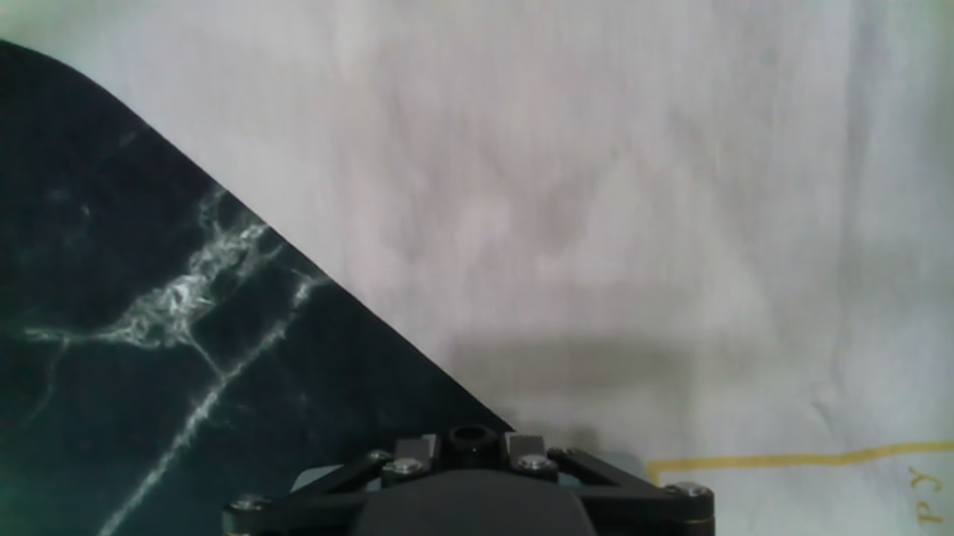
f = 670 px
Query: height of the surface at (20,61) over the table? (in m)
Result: 0.00
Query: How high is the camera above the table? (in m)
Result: 0.30
